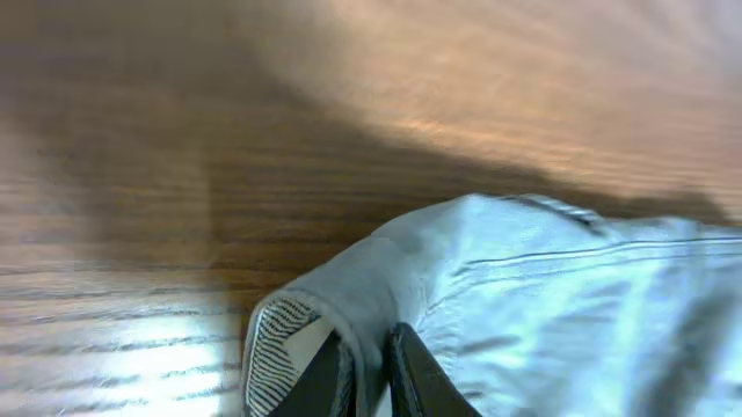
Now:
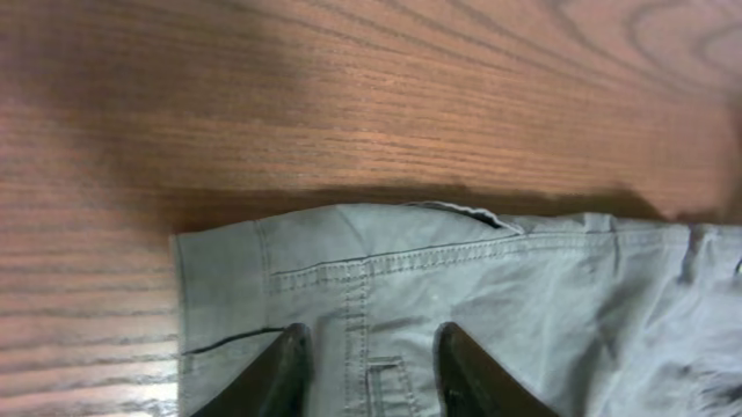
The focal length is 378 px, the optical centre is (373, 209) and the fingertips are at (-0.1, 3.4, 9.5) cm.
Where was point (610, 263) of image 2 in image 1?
[696, 276]
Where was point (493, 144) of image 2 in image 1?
[554, 138]
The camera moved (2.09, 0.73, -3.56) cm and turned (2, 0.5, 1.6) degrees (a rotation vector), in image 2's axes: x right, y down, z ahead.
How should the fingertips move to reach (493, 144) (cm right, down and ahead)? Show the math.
Same point in image 1: (554, 138)
Lens distortion: small
Without the rotation = (554, 138) rotated by (-2, -0.5, -1.6) degrees = (547, 147)
Shift in x = 547 - 493 = 54 px
Pixels from centre = 547 - 373 = 174 px
Depth = (focal length * move right - pixels from centre * move ahead) / shift = (378 * 2.09 - 174 * (-3.56)) / 54 = (790.02 - (-619.44)) / 54 = 1409.46 / 54 = 26.1 cm
Right of the camera = (x - centre x) * depth / focal length = (493 - 373) * 26.1 / 378 = 8.3 cm
Down from the camera = (y - centre y) * depth / focal length = (144 - 209) * 26.1 / 378 = -4.5 cm
Offset = (right, down, depth) - fingertips = (8.3, -4.5, 26.1) - (-0.1, 3.4, 9.5) = (8.4, -7.9, 16.6) cm
Between the fingers? no
